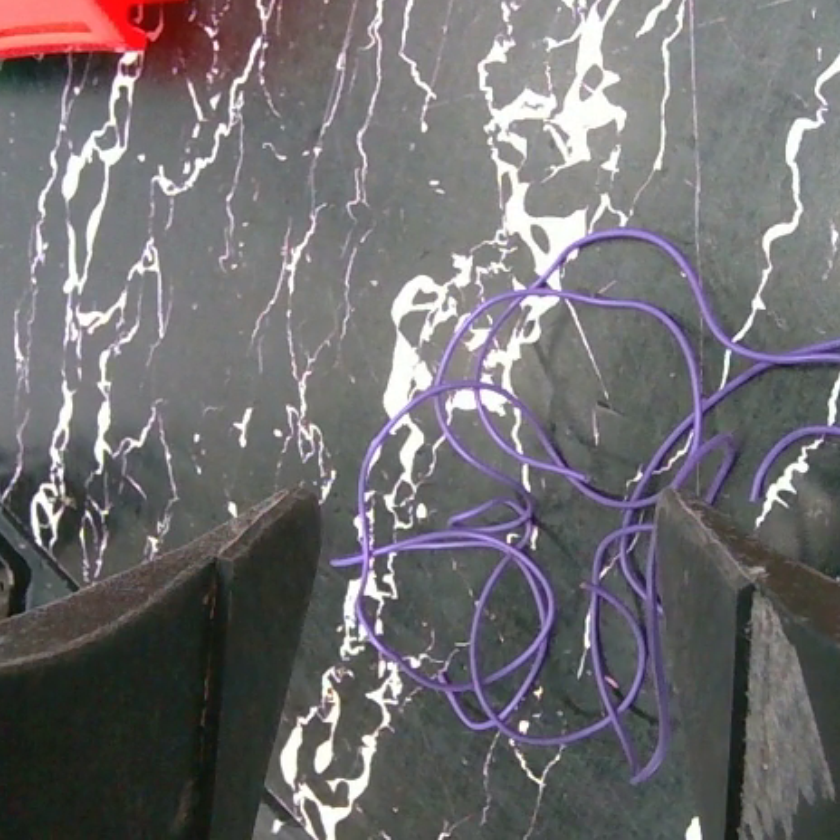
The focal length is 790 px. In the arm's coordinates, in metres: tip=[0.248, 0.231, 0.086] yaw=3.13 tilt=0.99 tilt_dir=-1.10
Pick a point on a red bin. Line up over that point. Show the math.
Red bin: pixel (11, 15)
Spot straight below the gripper: (646, 469)
Error right in the picture ≈ -0.243 m
Error up in the picture ≈ 0.166 m
Picture right, in the arm's axes = (cos(yaw), sin(yaw)) = (cos(3.13), sin(3.13)) = (-1.000, 0.012)
Picture up, in the arm's axes = (-sin(yaw), cos(yaw)) = (-0.012, -1.000)
Move = error right × picture right + error up × picture up = -0.243 × (-1.000, 0.012) + 0.166 × (-0.012, -1.000) = (0.241, -0.169) m
Target = tip + move = (0.248, 0.231) + (0.241, -0.169) = (0.489, 0.062) m
Distance to move = √(0.241² + (-0.169)²) = 0.294 m
Lined up before the move (within 0.02 m)? 0.294 ≥ 0.02, so no
